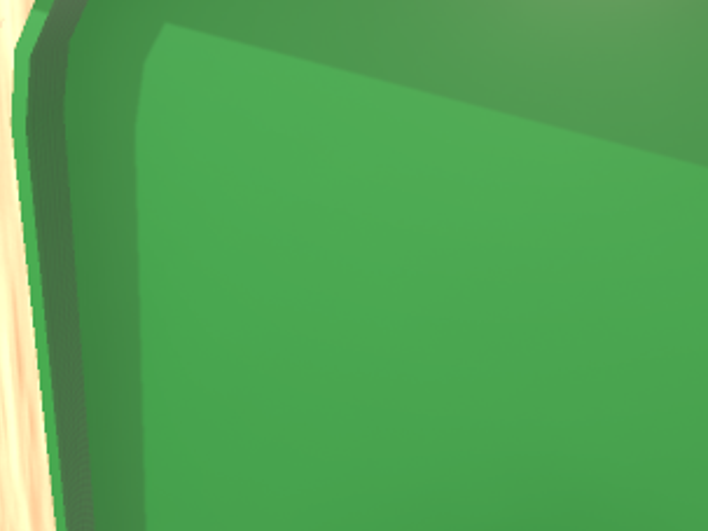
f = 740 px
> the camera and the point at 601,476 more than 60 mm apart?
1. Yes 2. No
1
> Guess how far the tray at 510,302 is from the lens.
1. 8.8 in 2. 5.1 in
2
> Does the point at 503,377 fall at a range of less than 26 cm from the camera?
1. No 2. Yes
2
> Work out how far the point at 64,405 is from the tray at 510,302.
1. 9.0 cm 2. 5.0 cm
1
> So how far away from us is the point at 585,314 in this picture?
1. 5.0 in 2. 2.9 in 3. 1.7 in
1
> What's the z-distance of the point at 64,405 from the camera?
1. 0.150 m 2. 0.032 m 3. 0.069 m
1
